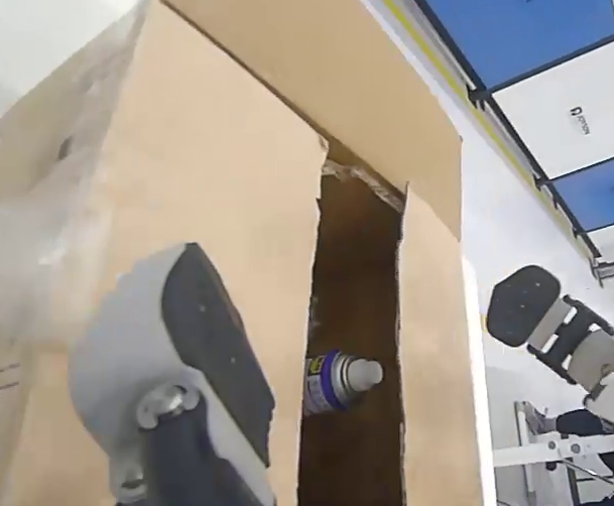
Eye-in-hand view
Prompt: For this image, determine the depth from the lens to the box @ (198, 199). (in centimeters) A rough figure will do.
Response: 23 centimeters

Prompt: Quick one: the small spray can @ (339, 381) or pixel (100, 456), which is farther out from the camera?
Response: The small spray can @ (339, 381)

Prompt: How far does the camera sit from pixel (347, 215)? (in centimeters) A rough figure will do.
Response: 40 centimeters

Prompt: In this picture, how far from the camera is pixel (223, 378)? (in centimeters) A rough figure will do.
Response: 10 centimeters

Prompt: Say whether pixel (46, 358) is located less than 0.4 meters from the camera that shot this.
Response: Yes

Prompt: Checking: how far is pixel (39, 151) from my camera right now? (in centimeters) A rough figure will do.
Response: 25 centimeters

